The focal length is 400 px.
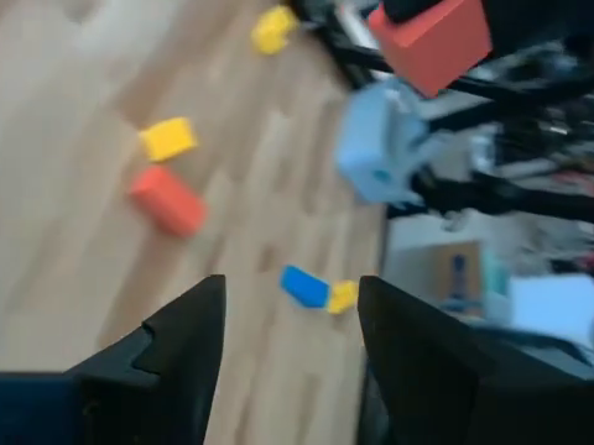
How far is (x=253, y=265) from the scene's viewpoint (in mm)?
456

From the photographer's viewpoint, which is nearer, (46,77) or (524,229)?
(46,77)

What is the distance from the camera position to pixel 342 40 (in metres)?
0.685

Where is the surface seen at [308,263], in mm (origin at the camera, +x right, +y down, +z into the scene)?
(14, 56, 542)

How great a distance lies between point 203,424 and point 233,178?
387mm

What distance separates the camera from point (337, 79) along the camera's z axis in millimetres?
703

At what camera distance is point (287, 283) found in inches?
19.45

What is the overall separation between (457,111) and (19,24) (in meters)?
0.695

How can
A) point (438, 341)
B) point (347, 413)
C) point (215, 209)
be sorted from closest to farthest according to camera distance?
1. point (438, 341)
2. point (215, 209)
3. point (347, 413)

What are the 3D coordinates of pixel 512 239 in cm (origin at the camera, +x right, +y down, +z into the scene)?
(204.4, 16.0, 398.8)

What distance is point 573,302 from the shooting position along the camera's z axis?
2.632 m

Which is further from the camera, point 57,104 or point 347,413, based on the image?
point 347,413

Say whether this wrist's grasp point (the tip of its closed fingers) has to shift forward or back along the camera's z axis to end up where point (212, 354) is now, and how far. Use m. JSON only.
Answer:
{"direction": "back", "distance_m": 0.023}

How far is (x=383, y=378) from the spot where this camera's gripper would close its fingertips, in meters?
0.030

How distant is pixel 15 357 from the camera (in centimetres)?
25.2

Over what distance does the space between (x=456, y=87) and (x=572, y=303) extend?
2.508m

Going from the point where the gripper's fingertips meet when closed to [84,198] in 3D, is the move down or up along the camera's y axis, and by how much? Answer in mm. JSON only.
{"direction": "up", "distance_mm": 40}

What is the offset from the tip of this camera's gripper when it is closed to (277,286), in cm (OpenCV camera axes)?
(-2.5, 5.7, 37.4)

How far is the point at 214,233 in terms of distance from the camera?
1.365 feet

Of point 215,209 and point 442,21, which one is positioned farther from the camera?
point 215,209

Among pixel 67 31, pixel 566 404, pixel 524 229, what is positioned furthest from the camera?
pixel 524 229

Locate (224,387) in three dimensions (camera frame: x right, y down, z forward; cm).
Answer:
(-7.3, 16.4, 39.2)

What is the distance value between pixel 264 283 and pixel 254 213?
0.083 meters

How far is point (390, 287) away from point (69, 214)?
282 mm

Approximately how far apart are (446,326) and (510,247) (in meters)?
4.353

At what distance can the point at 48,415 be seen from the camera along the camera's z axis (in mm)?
33

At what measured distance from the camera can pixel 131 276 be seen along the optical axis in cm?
33.2
